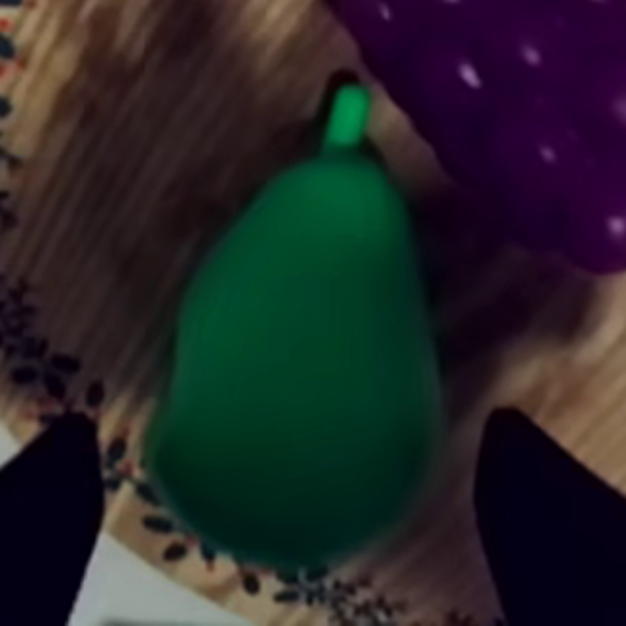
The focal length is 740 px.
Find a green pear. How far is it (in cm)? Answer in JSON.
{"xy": [305, 377], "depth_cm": 12.2}
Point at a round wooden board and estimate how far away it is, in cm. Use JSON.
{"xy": [134, 118], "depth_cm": 15.7}
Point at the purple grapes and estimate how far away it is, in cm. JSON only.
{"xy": [550, 80], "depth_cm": 10.5}
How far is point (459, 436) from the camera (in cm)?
18.0
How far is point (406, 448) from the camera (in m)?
0.127
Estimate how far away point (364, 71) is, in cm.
15.5
